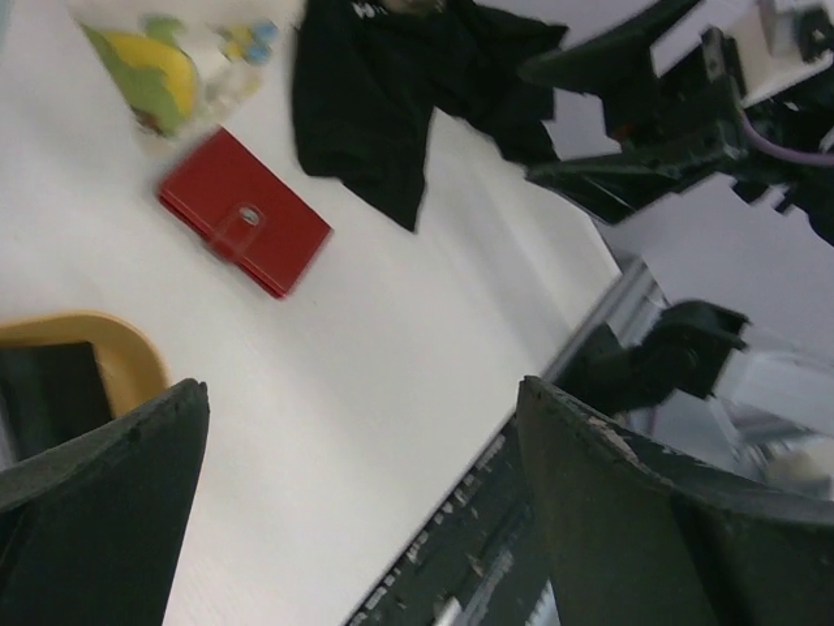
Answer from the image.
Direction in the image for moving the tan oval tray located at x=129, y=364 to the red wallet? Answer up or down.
up
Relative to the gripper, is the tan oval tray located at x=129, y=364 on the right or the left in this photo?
left
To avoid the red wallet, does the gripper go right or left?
right
